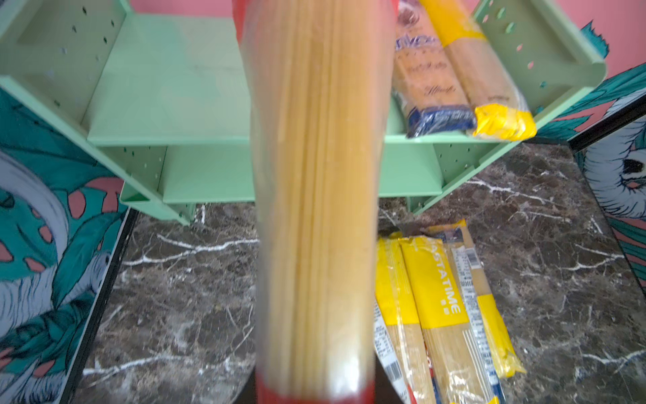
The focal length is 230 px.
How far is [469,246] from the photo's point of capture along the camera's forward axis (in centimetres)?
47.5

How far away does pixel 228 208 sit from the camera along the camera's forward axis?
0.50m

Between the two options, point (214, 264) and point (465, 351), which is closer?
point (465, 351)

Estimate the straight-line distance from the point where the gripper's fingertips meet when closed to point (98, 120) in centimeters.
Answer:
29.6

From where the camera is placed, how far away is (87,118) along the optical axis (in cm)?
23.6

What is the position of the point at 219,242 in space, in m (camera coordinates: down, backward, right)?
(0.092, -0.468, -0.200)

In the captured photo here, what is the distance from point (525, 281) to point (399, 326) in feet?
1.05

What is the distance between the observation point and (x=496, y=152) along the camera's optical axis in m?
0.30

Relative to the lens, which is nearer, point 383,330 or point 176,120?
point 176,120

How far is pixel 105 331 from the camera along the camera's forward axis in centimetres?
39.2

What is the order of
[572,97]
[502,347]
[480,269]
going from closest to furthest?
[572,97], [502,347], [480,269]

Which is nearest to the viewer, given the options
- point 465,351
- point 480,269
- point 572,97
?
point 572,97

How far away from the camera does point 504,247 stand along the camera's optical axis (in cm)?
51.4

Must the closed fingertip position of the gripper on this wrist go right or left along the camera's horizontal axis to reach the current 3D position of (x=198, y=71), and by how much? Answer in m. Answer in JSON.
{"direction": "left", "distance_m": 0.145}

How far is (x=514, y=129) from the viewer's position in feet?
0.81

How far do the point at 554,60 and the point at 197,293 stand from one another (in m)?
0.60

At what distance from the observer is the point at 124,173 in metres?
0.28

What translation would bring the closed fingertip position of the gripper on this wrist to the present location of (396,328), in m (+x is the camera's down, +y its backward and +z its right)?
(0.165, -0.301, 0.140)

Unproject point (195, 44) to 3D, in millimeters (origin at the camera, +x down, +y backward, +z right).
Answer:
(-184, -297, -158)

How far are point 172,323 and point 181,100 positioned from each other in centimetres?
36.2

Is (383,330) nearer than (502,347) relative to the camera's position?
Yes

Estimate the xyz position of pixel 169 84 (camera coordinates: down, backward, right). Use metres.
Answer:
(-0.122, -0.267, -0.173)

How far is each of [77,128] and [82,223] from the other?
0.976 feet

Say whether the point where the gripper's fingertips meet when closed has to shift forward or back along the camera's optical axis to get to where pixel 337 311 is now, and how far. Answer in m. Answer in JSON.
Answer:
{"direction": "back", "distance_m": 0.043}

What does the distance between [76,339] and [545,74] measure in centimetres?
80.7

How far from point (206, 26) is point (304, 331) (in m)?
0.39

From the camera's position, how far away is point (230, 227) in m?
0.48
